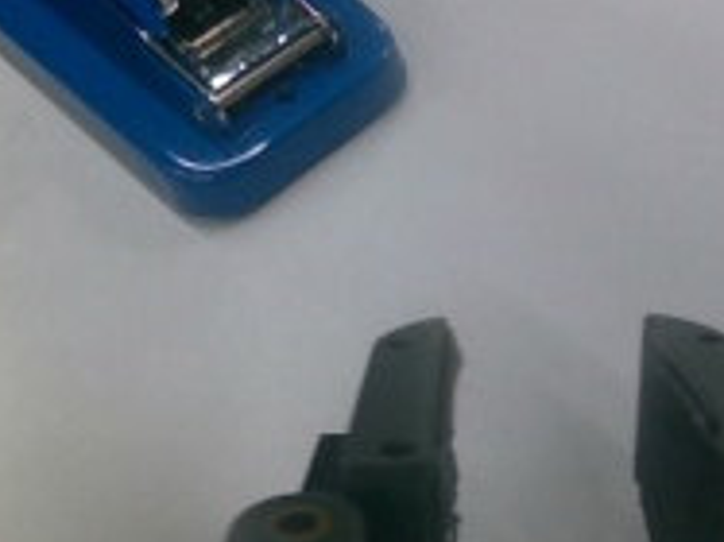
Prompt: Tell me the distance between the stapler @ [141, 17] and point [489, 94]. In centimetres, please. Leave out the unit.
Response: 6.1

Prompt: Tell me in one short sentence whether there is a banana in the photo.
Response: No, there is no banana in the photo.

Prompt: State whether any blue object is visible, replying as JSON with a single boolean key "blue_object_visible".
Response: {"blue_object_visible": true}

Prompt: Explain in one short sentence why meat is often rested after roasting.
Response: Resting lets the meat retain more of its juices when it is sliced.

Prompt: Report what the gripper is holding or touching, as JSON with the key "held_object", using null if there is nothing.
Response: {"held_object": null}

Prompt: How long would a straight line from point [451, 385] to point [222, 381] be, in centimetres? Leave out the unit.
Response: 5.4

